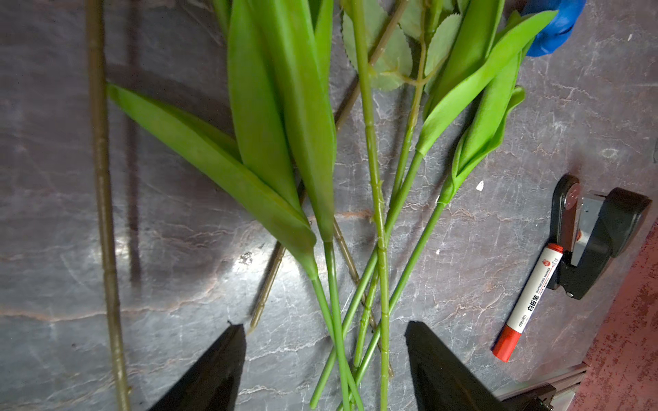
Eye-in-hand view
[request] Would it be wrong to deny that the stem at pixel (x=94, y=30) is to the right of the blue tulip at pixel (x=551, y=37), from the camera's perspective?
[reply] no
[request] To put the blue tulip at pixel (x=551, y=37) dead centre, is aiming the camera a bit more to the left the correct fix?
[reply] no
